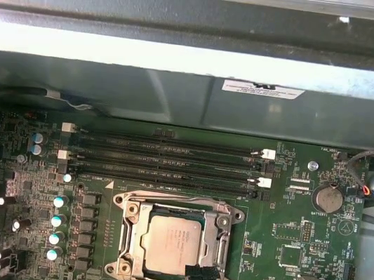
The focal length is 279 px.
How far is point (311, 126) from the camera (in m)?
0.163
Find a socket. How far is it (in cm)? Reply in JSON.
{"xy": [128, 232], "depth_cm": 21.8}
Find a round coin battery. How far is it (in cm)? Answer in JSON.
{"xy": [327, 199], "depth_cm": 21.4}
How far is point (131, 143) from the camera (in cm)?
22.2
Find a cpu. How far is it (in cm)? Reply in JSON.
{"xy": [173, 242], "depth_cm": 21.5}
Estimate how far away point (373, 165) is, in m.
0.235
